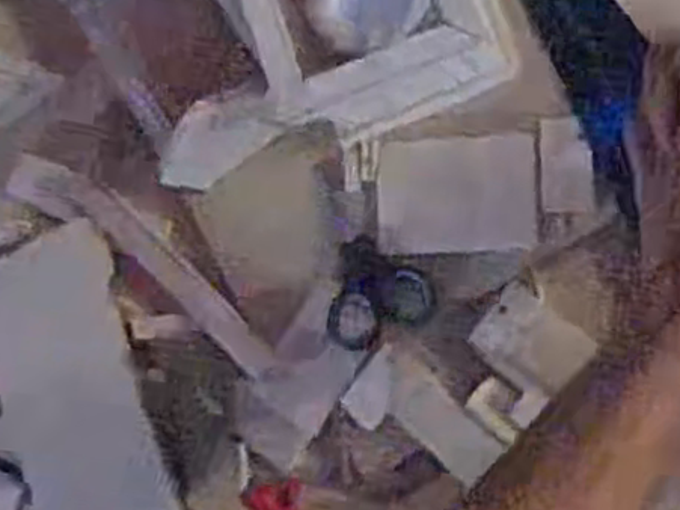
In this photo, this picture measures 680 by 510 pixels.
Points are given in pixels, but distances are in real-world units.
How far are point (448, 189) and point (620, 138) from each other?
4.05 inches

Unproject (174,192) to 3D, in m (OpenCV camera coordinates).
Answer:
(-0.094, -0.038, 0.629)

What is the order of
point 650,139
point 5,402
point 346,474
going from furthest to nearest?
point 5,402 > point 346,474 > point 650,139

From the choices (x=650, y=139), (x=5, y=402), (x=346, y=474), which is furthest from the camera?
(x=5, y=402)

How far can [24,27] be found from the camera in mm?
673

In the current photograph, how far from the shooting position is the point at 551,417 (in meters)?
0.548

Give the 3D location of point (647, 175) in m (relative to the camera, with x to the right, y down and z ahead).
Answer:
(0.171, -0.043, 0.540)

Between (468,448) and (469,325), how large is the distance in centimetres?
6.8

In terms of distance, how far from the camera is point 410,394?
58.2 centimetres

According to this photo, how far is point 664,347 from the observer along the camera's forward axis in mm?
531

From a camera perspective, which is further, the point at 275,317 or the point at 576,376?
the point at 275,317

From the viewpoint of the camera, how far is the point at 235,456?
62.1cm

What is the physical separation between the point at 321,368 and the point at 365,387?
2.8 centimetres

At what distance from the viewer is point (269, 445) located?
0.613 m

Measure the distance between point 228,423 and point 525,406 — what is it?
17.9 cm

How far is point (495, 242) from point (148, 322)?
213 mm

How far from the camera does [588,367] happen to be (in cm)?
54.6

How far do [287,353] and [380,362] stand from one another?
0.188 ft

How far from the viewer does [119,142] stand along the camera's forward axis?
63.0 centimetres

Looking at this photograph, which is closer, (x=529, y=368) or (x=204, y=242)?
(x=529, y=368)

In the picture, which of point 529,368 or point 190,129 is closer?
point 529,368

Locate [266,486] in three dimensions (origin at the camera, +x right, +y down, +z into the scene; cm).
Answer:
(-3.9, 13.3, 61.2)

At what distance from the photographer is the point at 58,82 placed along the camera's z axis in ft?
2.299
